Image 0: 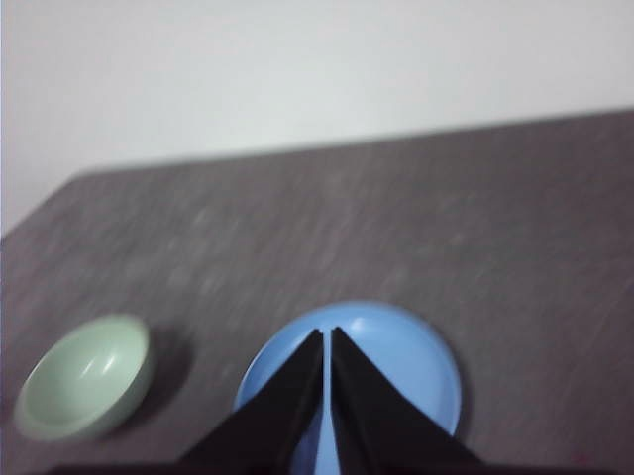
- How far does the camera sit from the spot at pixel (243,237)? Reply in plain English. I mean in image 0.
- The distance from the camera to the spot at pixel (243,237) is 656 mm.
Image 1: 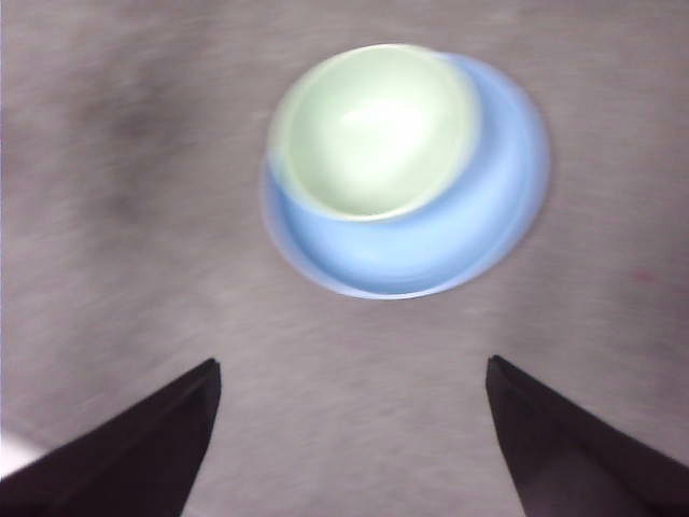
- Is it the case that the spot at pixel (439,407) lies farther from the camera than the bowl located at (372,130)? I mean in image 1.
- nope
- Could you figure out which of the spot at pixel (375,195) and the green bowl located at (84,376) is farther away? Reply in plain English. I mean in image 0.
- Out of the spot at pixel (375,195) and the green bowl located at (84,376), the one further from the camera is the spot at pixel (375,195).
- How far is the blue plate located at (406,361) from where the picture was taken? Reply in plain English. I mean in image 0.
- The scene depth at the blue plate located at (406,361) is 428 mm.
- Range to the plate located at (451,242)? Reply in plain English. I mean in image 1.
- In camera coordinates, the plate located at (451,242) has a depth of 359 mm.
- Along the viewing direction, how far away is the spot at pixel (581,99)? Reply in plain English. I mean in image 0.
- In camera coordinates, the spot at pixel (581,99) has a depth of 663 mm.
